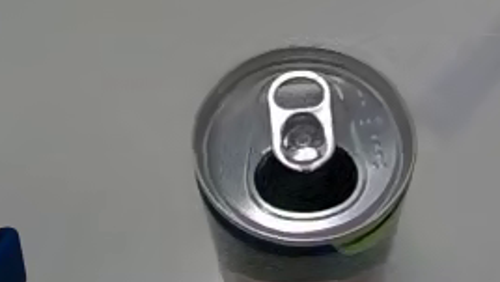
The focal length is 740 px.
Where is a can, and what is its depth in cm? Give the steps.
Position in the image: (303, 185)
Edge pixels: (212, 226), (411, 176)
Span in the image = sqrt((411 - 212)^2 + (226 - 176)^2) = 205 px
Physical span: about 4.6 cm
Depth = focal length * physical span / span in the image = 740 * 4.6 / 205 = 16.6 cm
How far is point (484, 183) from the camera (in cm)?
27.5
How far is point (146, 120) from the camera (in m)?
0.291
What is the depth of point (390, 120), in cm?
17.4
